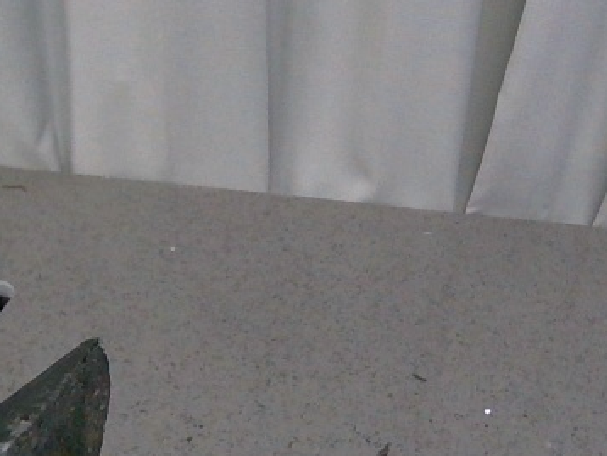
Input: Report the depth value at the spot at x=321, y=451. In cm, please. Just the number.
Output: 42.0
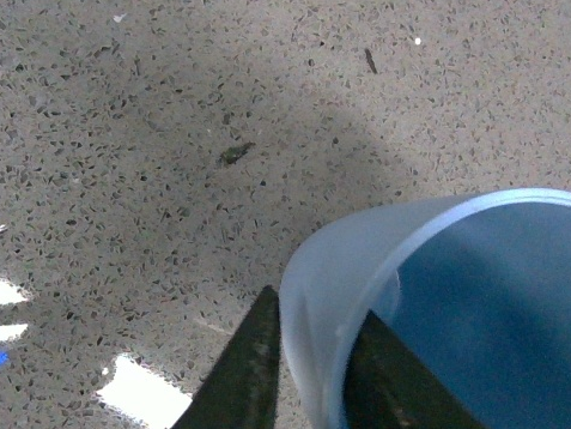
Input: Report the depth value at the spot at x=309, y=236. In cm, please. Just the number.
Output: 18.3
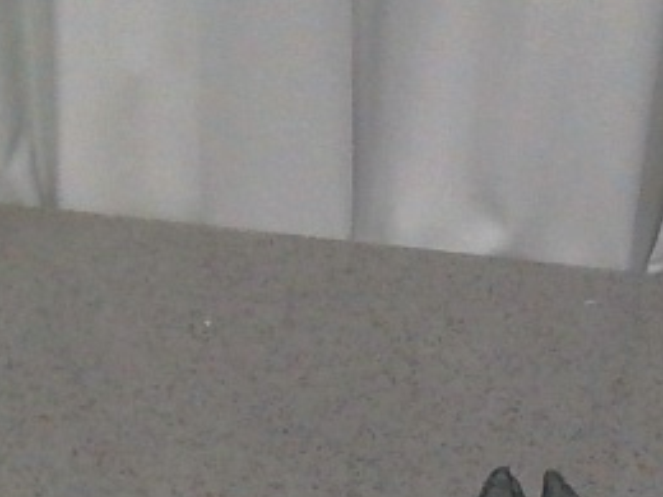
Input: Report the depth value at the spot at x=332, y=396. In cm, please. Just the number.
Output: 54.7
